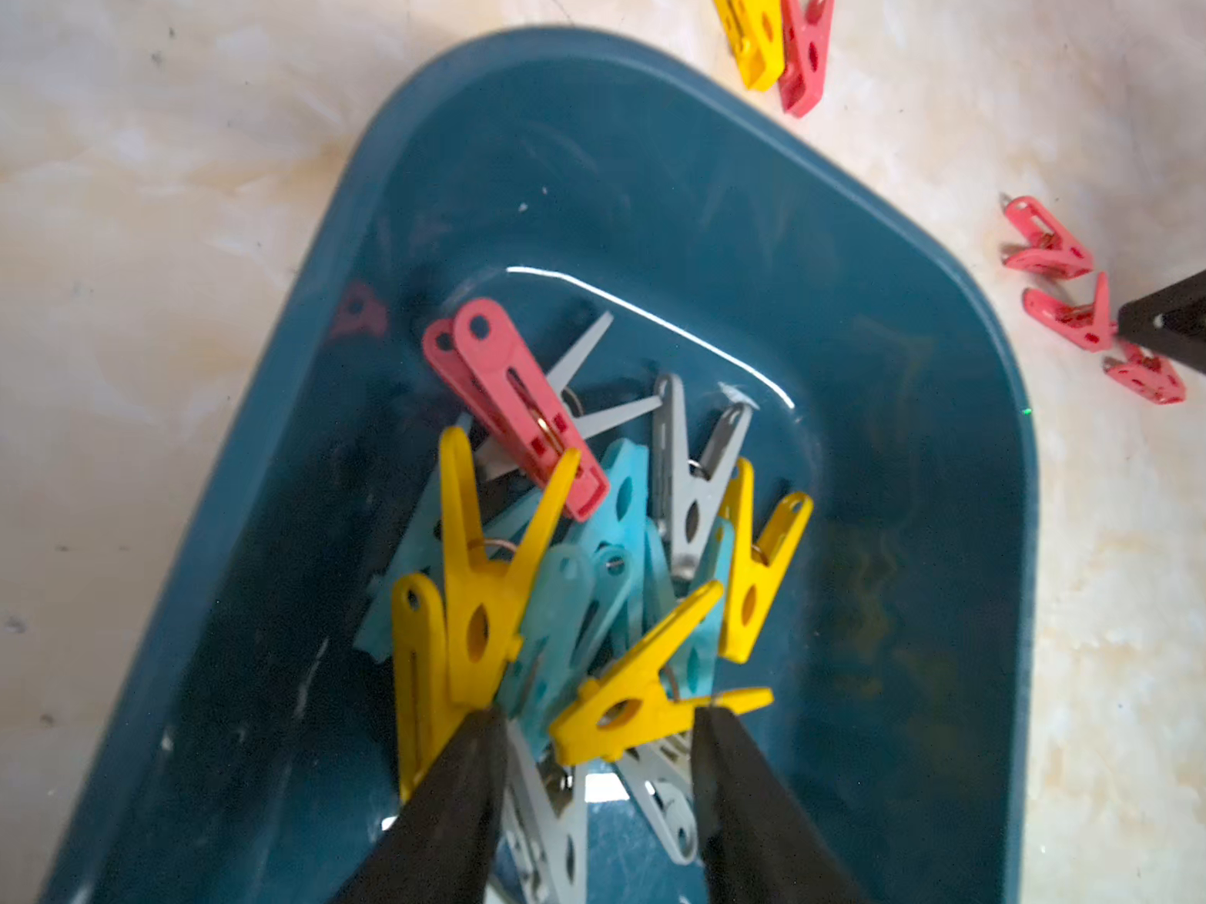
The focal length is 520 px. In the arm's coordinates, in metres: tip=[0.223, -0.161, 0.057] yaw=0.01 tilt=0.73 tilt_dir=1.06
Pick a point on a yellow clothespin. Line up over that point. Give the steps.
Yellow clothespin: pixel (618, 705)
Spot straight below the gripper: (554, 699)
Error right in the picture ≈ 0.016 m
Error up in the picture ≈ -0.003 m
Picture right, in the arm's axes = (cos(yaw), sin(yaw)) = (cos(0.01), sin(0.01)) = (1.000, 0.010)
Picture up, in the arm's axes = (-sin(yaw), cos(yaw)) = (-0.010, 1.000)
Move = error right · picture right + error up · picture up = 0.016 · (1.000, 0.010) + (-0.003) · (-0.010, 1.000) = (0.016, -0.003) m
Goal = tip + move = (0.223, -0.161) + (0.016, -0.003) = (0.239, -0.164) m
Length of the move = √(0.016² + (-0.003)²) = 0.016 m
Lined up to begin with (within 0.02 m)? 0.016 < 0.02, so yes
